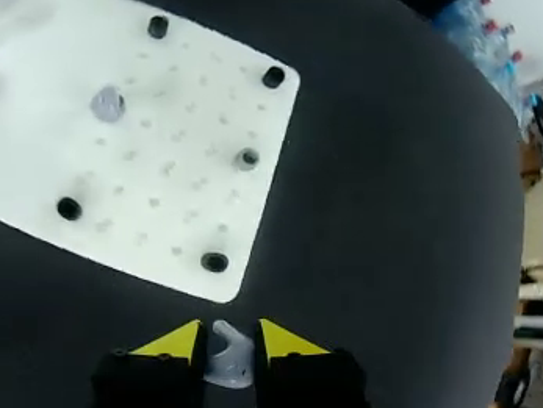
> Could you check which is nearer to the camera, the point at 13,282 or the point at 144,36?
Looks like the point at 13,282.
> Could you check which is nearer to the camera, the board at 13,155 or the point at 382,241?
Looks like the board at 13,155.
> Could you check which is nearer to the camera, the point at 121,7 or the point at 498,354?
Looks like the point at 121,7.
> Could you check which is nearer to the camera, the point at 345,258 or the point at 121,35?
Looks like the point at 121,35.
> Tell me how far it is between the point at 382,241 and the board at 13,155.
roughly 0.246 m
